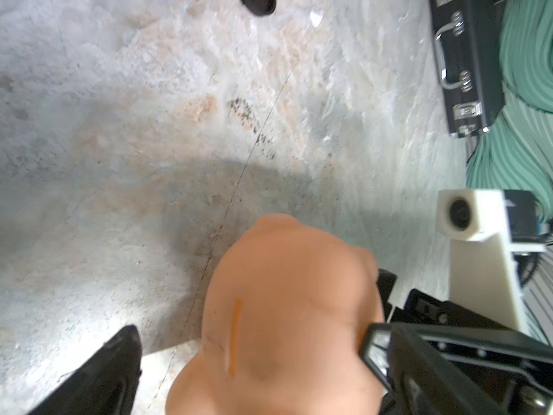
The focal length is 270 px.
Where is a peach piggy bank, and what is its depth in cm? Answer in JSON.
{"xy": [291, 305], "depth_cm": 12.3}
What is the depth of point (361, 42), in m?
0.328
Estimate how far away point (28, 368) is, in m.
0.125
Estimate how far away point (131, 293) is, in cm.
15.3
